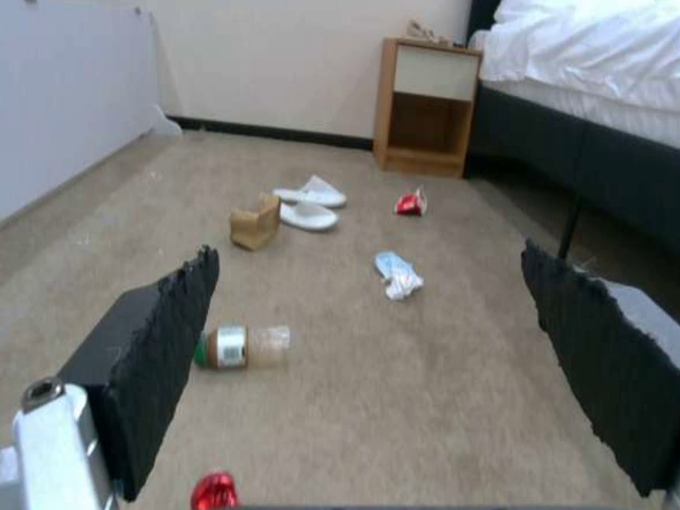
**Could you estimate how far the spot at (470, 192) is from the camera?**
1656 mm

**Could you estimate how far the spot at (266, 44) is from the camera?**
1861 mm

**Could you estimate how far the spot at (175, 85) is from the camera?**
1898 mm

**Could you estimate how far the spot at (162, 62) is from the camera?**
1859 mm

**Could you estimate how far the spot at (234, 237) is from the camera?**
1007 mm

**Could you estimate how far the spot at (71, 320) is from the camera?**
715 mm

